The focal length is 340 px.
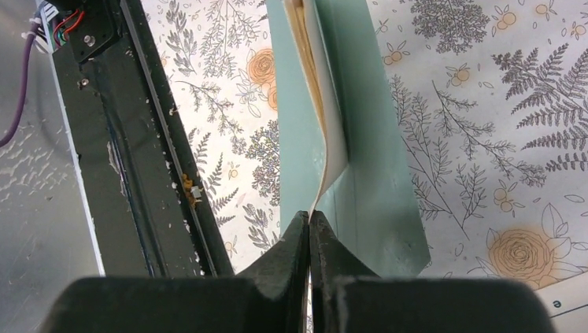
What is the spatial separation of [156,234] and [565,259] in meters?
0.375

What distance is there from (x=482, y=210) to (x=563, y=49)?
0.144m

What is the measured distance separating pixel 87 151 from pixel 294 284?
44.4 cm

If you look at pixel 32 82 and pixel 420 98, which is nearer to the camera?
pixel 420 98

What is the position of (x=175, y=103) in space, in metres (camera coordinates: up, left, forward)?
(0.072, 0.135, 0.400)

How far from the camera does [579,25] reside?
25.9 cm

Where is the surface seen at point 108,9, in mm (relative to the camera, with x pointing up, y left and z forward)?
(205, 242, 460)

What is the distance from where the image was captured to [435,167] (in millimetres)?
280

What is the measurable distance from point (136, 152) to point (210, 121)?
0.103 metres

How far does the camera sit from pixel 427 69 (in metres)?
0.298

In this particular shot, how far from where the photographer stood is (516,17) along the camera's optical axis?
278mm

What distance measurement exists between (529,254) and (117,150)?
0.432 m

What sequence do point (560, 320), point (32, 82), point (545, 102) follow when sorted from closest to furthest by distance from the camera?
point (560, 320), point (545, 102), point (32, 82)

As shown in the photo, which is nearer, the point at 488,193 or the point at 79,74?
the point at 488,193

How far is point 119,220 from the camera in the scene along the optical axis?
15.47 inches

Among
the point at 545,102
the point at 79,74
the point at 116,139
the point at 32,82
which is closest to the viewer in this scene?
the point at 545,102

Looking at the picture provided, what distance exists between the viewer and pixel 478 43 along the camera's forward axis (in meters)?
0.286

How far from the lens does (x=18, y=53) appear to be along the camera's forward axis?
0.528 metres

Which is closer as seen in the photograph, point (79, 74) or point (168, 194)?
point (168, 194)

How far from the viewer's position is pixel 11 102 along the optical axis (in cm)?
51.2

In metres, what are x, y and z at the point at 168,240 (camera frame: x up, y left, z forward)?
(-0.079, 0.134, 0.367)

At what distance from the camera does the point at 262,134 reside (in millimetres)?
349

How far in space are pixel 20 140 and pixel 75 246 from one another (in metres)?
0.190
